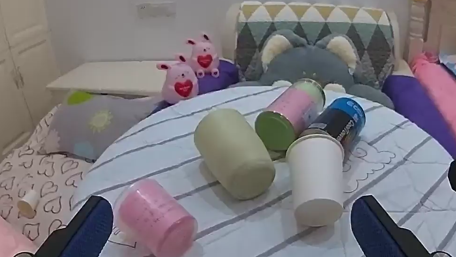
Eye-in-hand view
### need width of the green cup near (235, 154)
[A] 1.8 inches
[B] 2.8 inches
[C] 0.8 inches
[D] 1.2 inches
B

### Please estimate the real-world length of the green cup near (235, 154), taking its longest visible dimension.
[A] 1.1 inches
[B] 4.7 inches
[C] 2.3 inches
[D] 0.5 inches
B

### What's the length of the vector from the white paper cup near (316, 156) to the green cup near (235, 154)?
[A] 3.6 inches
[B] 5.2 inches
A

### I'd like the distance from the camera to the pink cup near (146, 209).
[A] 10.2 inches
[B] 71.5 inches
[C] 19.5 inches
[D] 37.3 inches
A

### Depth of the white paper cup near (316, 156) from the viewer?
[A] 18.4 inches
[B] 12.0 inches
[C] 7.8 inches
B

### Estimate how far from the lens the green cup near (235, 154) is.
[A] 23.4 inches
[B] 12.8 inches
B

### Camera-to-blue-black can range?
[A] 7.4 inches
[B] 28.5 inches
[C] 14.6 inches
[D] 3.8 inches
C

